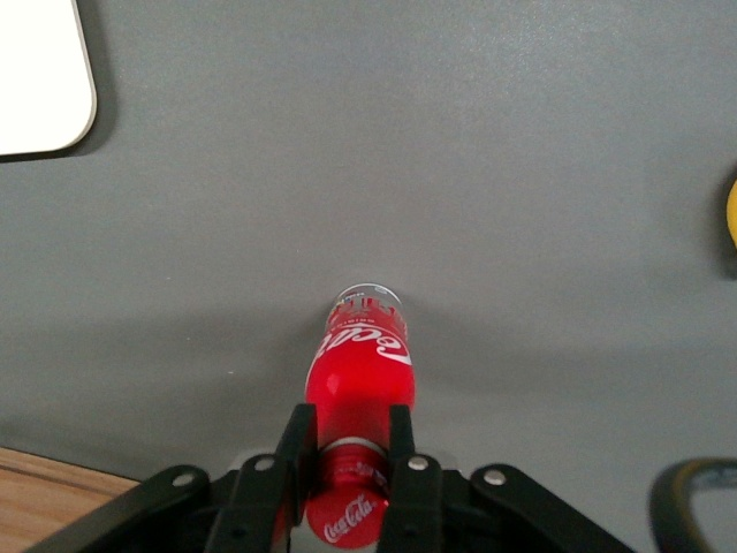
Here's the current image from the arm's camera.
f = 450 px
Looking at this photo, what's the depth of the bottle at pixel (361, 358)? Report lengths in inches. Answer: 7.4 in
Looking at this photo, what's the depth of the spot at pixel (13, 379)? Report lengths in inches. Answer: 12.6 in
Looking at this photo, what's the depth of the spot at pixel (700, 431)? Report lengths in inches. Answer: 13.4 in
